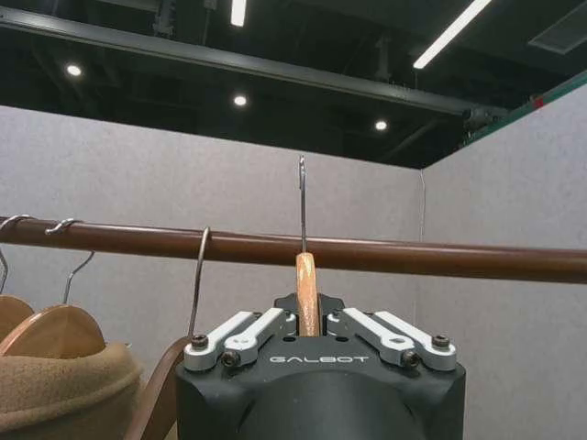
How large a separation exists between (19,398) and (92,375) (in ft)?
0.151

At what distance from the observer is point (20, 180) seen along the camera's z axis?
841 millimetres

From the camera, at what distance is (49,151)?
33.78 inches

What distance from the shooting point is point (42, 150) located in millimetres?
855

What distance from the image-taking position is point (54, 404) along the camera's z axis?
239 mm

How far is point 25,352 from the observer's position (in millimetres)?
257

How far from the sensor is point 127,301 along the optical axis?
2.791ft

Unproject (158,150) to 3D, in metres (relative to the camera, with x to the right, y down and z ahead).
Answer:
(-0.333, -0.183, 0.907)

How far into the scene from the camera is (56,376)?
247mm

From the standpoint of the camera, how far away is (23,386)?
0.232 m

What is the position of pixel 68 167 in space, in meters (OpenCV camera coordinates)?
(-0.534, -0.134, 0.861)
